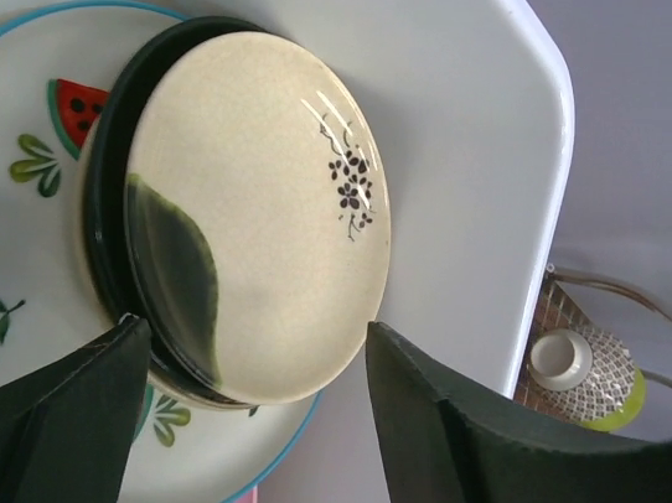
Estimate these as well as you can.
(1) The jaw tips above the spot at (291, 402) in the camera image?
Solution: Yes.
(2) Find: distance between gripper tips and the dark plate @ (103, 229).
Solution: About 57 mm.
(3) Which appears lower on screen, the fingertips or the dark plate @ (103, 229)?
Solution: The fingertips.
